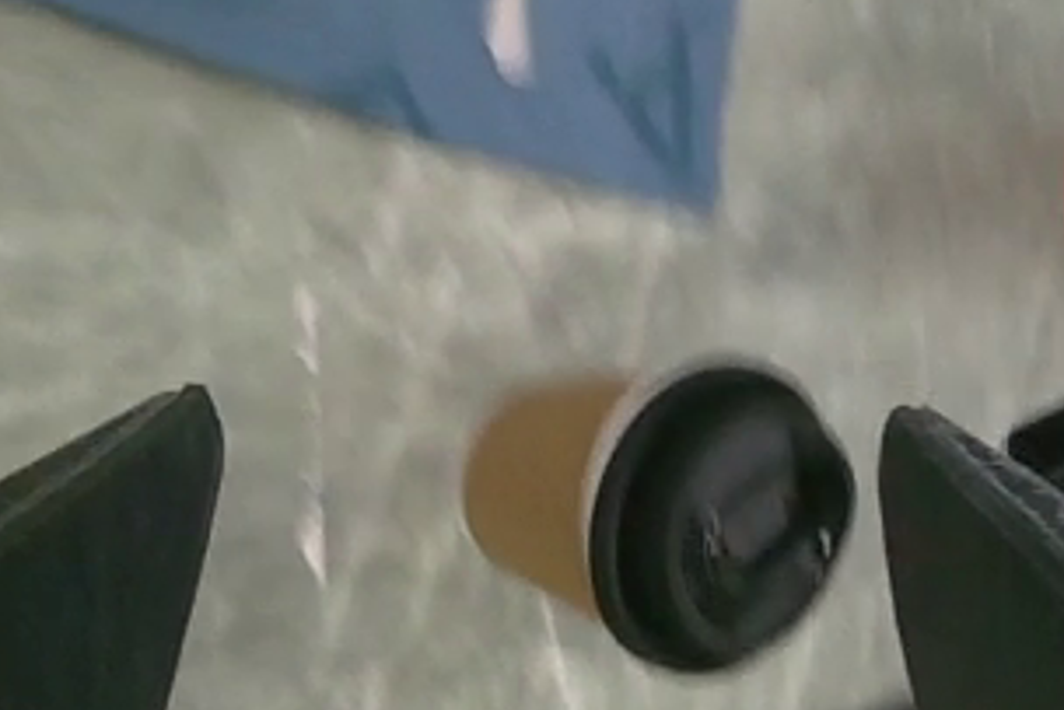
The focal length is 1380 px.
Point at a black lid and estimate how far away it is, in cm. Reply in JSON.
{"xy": [729, 491], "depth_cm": 36.8}
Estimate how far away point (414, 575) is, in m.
0.433
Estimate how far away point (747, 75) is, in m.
0.519
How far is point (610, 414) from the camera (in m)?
0.372
